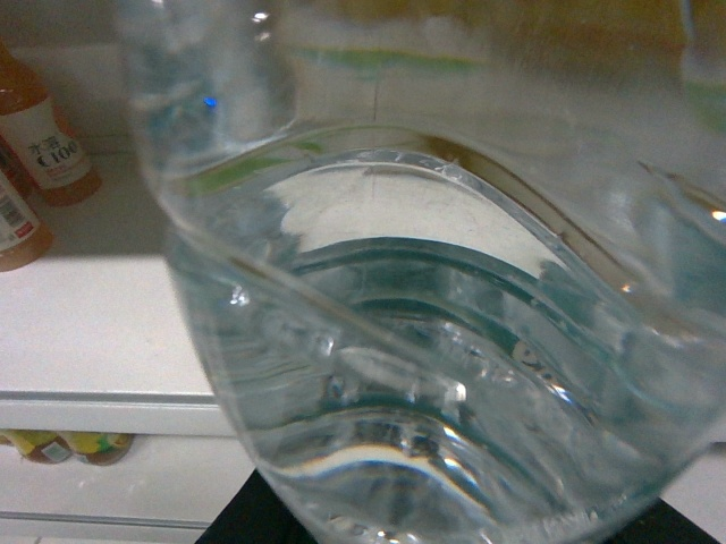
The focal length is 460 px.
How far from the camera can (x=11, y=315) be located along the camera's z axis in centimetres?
38.6

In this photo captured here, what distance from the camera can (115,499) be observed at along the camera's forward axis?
55.3 cm

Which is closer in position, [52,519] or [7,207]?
[7,207]

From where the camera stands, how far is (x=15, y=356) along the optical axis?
0.352m

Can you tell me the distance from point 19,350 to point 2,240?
0.119 metres

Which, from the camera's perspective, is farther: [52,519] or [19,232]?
[52,519]

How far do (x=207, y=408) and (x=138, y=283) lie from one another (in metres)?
0.157

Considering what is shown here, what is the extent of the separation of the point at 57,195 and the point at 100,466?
0.346 metres

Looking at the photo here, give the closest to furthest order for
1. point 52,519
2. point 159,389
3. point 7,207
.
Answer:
point 159,389, point 7,207, point 52,519

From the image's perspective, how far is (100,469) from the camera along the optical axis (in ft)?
1.901

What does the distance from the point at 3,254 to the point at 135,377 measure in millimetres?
211

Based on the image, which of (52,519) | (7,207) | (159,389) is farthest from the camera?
(52,519)

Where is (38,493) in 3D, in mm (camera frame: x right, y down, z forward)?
(-416, 266, 565)

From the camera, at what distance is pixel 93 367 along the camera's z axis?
0.339 meters

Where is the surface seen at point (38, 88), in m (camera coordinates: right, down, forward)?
(-0.321, -0.186, 0.435)

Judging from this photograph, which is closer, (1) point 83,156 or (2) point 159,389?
(2) point 159,389

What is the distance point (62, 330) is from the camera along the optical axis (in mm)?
369

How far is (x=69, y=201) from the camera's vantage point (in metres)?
0.496

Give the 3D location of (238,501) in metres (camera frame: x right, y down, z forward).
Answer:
(-0.020, 0.034, 0.070)

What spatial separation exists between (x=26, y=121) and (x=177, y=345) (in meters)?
0.284

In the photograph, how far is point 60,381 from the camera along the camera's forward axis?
33.2 centimetres

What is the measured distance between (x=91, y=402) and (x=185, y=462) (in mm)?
297

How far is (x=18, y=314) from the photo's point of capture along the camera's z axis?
1.270 feet
